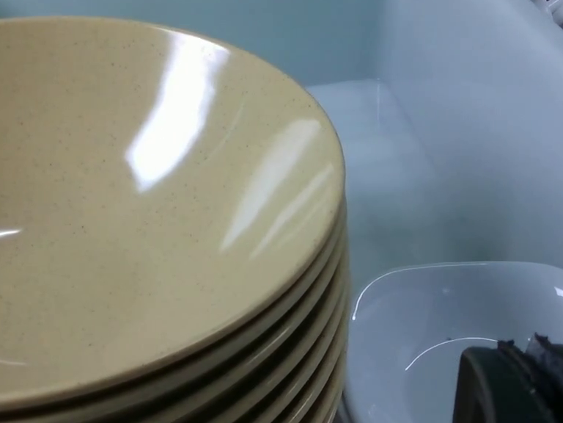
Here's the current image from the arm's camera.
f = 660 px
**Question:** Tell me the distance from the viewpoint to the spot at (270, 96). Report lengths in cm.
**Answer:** 26.5 centimetres

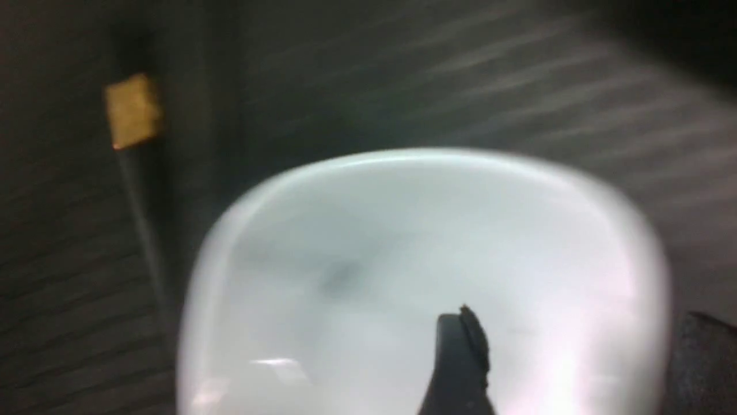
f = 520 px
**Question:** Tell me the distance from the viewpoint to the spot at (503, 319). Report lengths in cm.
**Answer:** 16.7 centimetres

